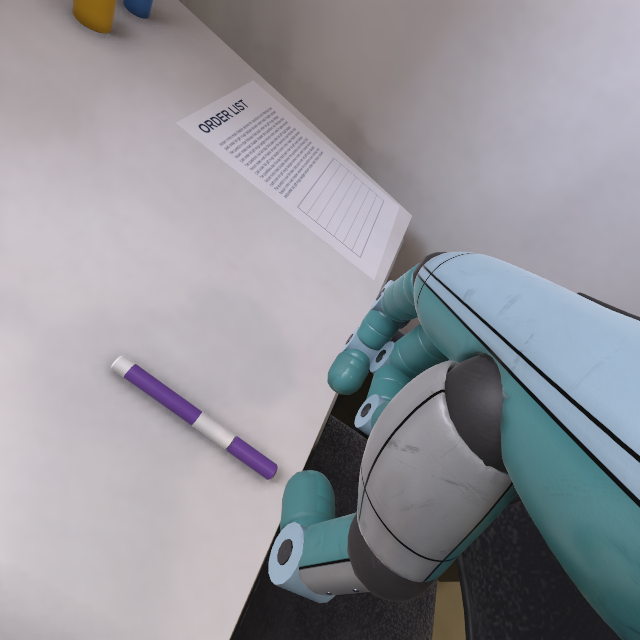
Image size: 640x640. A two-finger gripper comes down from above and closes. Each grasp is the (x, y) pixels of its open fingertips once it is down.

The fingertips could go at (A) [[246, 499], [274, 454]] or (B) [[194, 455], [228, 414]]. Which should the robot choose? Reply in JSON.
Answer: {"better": "B", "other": "off_balance"}

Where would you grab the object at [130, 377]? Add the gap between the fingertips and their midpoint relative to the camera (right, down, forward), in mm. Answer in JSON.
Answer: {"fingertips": [[181, 441], [209, 403]], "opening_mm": 35, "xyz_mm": [-91, 74, 282]}

